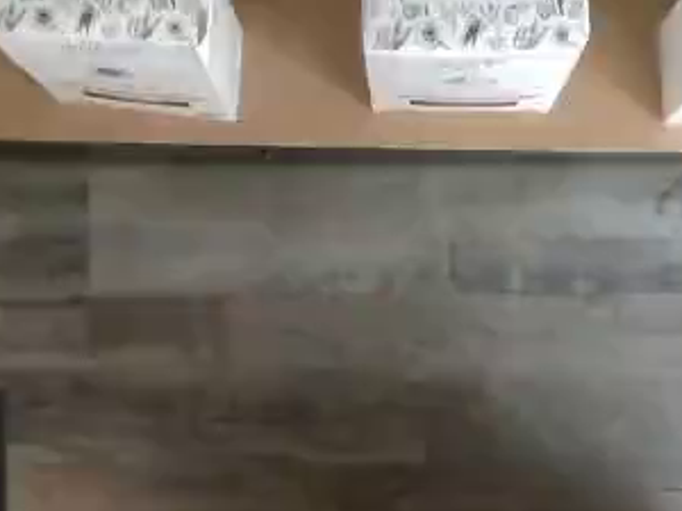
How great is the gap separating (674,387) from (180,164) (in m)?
0.398

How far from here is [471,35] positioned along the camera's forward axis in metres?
0.764

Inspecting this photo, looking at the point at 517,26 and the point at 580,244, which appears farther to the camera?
the point at 580,244

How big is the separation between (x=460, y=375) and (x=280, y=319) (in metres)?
0.139

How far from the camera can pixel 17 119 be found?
3.157 ft

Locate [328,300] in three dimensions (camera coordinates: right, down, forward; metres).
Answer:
(-0.009, 0.033, 1.010)

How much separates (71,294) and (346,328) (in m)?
0.205

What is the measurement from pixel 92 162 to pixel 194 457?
0.232m

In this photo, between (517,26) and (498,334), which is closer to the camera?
(517,26)

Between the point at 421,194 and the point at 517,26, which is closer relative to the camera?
the point at 517,26

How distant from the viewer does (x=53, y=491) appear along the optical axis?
1006mm

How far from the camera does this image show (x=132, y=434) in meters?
1.007

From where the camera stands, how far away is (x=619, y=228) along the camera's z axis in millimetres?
1005

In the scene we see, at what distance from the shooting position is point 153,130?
95.5 cm

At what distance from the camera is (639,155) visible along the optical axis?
1.010m

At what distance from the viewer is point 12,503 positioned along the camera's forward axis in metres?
1.006

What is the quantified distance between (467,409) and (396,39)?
0.331 m

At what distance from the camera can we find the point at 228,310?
1.013 meters

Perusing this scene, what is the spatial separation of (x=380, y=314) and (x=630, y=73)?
0.801ft

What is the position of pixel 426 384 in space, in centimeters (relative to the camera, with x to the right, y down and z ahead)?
(6.3, 9.5, 99.9)

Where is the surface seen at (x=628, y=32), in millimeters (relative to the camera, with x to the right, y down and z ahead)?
(195, -149, 943)
